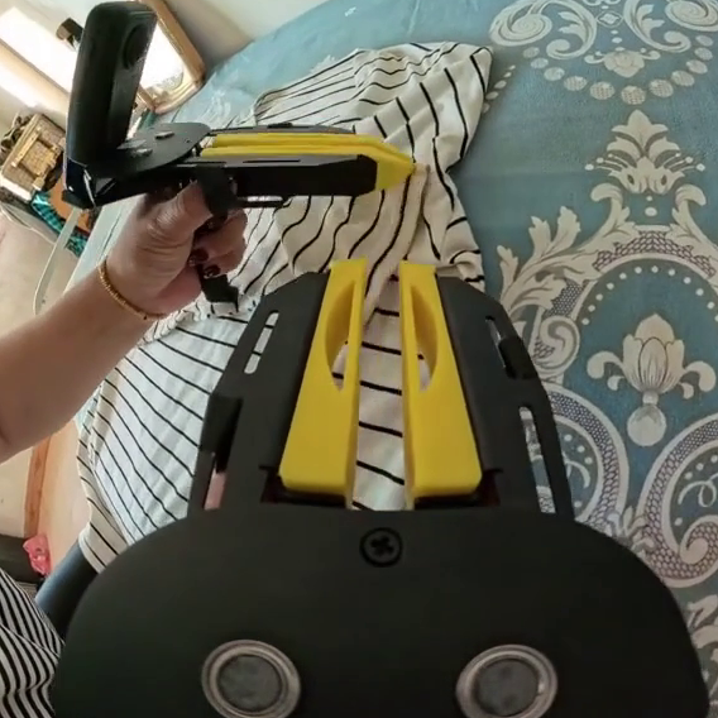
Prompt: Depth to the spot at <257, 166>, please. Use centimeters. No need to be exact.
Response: Approximately 14 centimeters.

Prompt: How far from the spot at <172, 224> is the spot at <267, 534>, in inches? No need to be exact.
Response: About 6 inches apart.

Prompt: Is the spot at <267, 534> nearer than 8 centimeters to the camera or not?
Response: Yes.

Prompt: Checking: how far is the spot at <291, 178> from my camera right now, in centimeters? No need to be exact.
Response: Somewhere near 15 centimeters.

